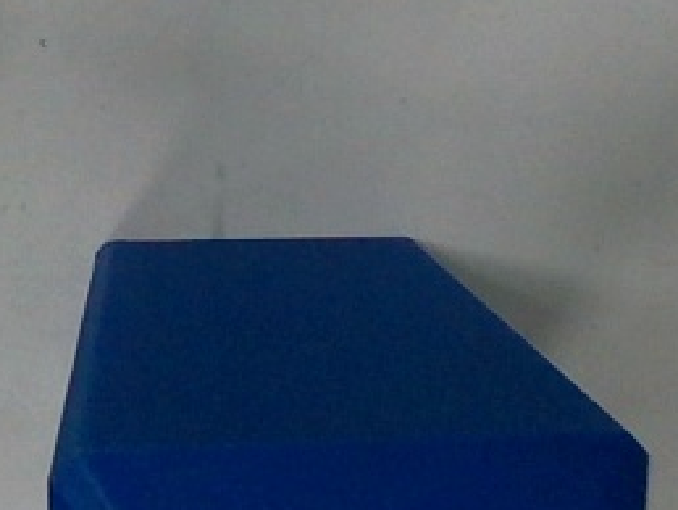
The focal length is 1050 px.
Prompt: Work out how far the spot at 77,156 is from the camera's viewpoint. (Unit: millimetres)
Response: 140

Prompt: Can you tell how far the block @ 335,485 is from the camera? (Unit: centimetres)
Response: 7.9

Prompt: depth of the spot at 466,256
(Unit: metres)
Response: 0.154

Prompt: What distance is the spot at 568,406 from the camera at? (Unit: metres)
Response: 0.091

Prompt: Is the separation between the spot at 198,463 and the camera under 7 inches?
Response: yes

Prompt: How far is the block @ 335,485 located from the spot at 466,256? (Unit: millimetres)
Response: 79

